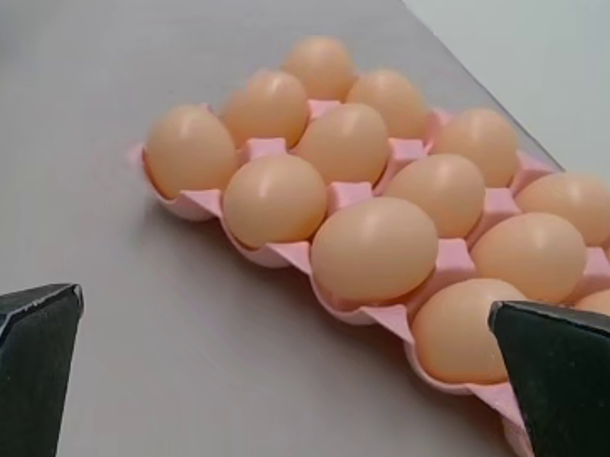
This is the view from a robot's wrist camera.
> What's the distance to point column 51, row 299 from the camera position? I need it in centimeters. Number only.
8.6
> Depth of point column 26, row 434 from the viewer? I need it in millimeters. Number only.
72
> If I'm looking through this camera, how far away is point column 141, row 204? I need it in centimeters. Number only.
31.0
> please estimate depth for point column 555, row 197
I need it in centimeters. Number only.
30.0
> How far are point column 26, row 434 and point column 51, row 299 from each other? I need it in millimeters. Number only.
20
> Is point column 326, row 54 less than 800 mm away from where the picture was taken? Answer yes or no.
yes
